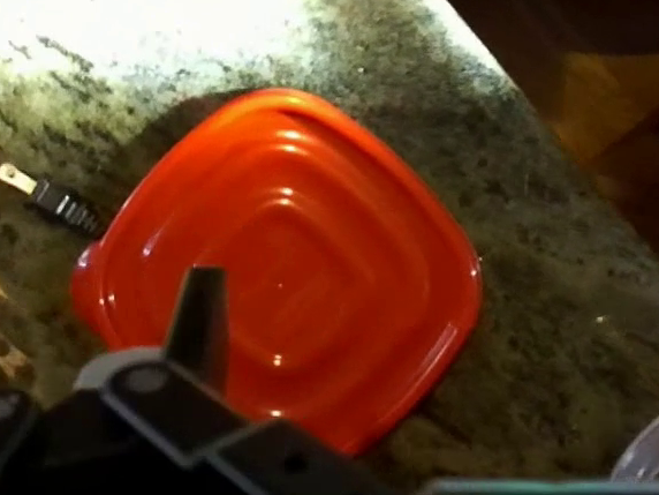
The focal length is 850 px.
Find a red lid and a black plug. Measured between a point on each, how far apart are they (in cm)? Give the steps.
Red lid: at (297, 253), depth ≈ 38.2 cm
Black plug: at (59, 204), depth ≈ 38.4 cm
Offset across the image ≈ 11.0 cm
Depth offset = 38.4 - 38.2 = 0.2 cm
Straight-line distance = sqrt(offset across the image^2 + depth offset^2) = sqrt(11.0^2 + 0.2^2) = 11.0 cm
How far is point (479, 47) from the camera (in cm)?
37.4
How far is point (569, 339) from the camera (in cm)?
37.4
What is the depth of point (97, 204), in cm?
40.2
